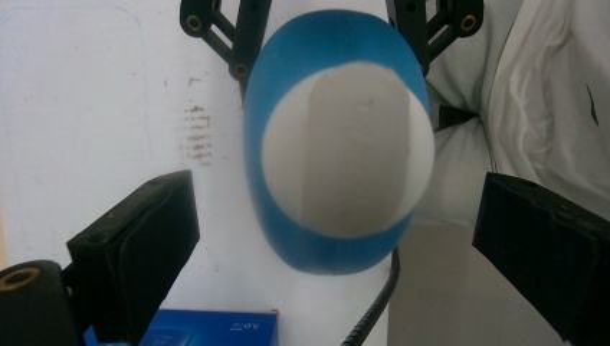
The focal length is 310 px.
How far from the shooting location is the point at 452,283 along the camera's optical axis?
1058 millimetres

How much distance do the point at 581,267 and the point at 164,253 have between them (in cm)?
9.2

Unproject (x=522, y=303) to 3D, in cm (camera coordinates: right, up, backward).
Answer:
(74.1, -44.3, -105.5)

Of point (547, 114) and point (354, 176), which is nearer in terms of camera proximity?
point (354, 176)

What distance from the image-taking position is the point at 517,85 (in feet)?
1.41

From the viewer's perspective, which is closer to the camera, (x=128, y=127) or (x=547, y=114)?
(x=128, y=127)

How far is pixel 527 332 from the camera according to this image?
106.5 cm

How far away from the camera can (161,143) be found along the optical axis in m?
0.38

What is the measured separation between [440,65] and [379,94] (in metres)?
0.49

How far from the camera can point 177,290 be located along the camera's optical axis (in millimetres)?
406

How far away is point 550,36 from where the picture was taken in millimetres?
413

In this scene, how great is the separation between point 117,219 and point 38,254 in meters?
0.47

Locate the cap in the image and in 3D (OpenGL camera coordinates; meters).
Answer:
[347, 147], at (0.008, 0.005, -0.062)

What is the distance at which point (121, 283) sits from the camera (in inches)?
2.47

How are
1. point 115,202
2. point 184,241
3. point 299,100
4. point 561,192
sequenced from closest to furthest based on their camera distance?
1. point 299,100
2. point 184,241
3. point 115,202
4. point 561,192

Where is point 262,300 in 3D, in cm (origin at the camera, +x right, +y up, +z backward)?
(-5.6, -16.5, -40.4)

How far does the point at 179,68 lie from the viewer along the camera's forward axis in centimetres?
36.7
